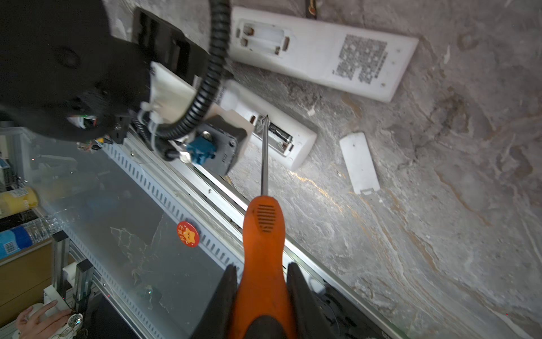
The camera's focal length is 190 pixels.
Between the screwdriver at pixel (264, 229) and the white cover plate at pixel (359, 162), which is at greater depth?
It would be the white cover plate.

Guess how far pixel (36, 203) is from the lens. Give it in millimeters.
Looks like 589 mm.

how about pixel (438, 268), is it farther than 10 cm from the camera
Yes.

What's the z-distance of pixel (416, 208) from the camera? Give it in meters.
0.195 m, roughly.

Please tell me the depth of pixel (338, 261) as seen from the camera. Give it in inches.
It's about 9.6 in away.

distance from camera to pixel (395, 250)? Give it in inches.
Close to 8.4 in.

